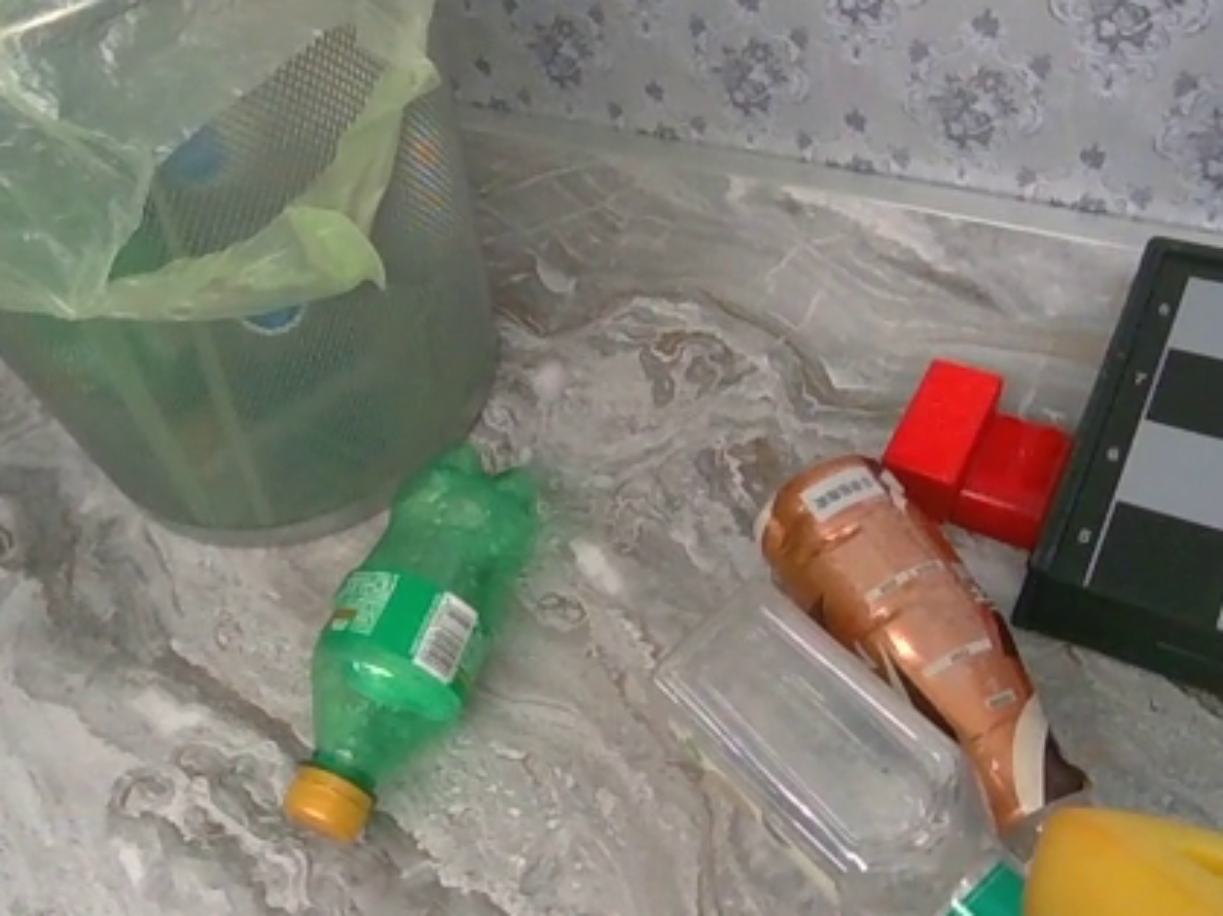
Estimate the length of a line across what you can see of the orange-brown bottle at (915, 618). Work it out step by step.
Actual span ≈ 13.4 cm
Edge pixels: (791, 480), (1072, 792)
Span in pixels = √((1072 - 791)² + (792 - 480)²) = 420 px
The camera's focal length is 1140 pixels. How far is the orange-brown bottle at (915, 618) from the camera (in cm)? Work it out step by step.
Depth = focal length × actual span / span in pixels = 1140 × 13.4 / 420 = 36.4 cm
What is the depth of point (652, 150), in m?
0.655
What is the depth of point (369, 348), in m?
0.453
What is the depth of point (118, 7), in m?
0.296
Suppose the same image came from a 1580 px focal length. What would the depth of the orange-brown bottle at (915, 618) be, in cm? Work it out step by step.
Depth = focal length × actual span / span in pixels = 1580 × 13.4 / 420 = 50.4 cm
